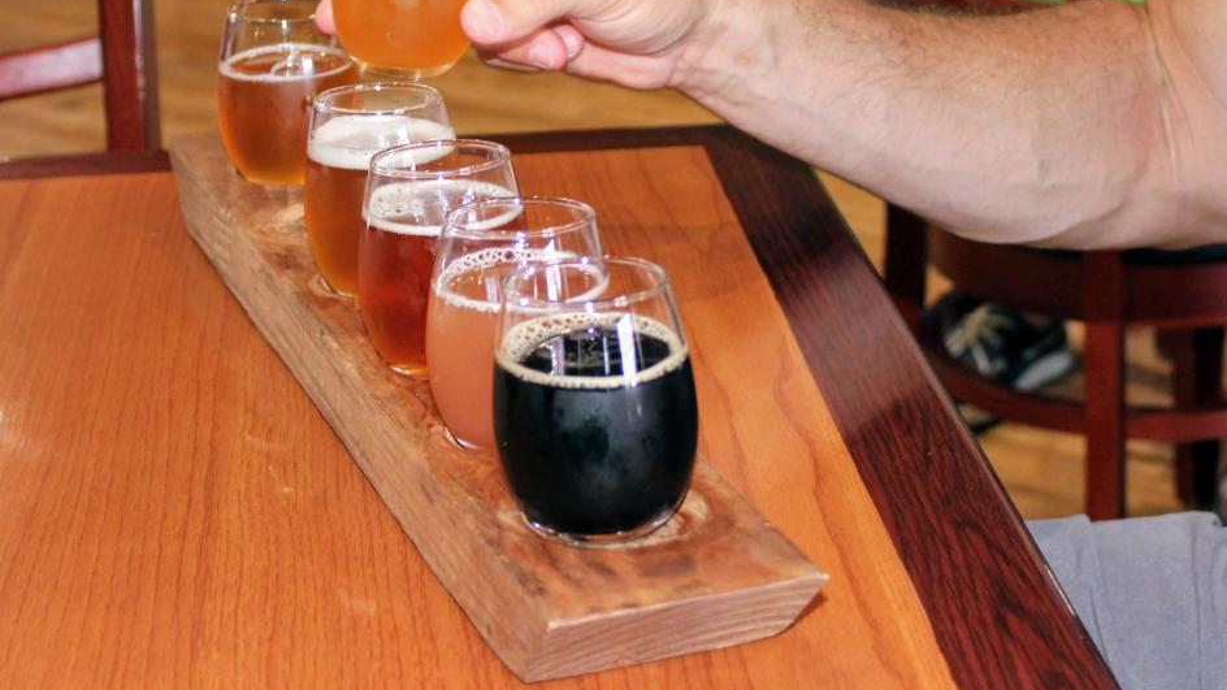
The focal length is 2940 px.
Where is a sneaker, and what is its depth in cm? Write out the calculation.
Location: (1001, 347)
Edge pixels: (933, 315), (1063, 376)
Span in pixels = sqrt((1063 - 933)**2 + (376 - 315)**2) = 144 px
Real span ~ 17.3 cm
Distance = focal length * real span / span in pixels = 2940 * 17.3 / 144 = 353.2 cm
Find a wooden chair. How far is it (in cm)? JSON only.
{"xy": [1024, 280], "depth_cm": 267.2}
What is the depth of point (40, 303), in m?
1.923
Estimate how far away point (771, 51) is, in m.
2.033
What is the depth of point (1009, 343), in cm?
352.2
